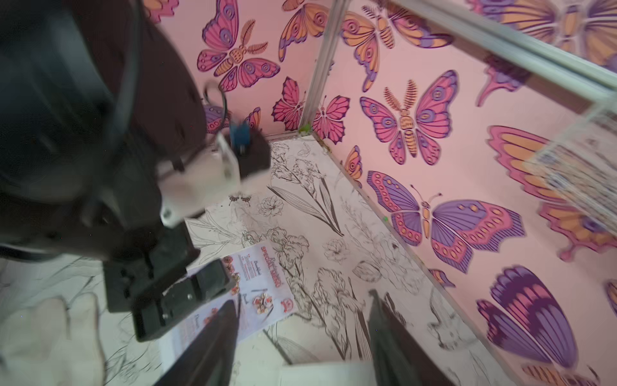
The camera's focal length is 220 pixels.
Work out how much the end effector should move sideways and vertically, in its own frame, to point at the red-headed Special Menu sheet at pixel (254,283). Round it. The sideways and vertical offset from the gripper's axis to the red-headed Special Menu sheet at pixel (254,283) is 9 centimeters left and 24 centimeters down.
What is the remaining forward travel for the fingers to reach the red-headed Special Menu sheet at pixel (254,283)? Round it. The forward distance from the fingertips along the gripper's pointing direction to the red-headed Special Menu sheet at pixel (254,283) is 22 centimeters.
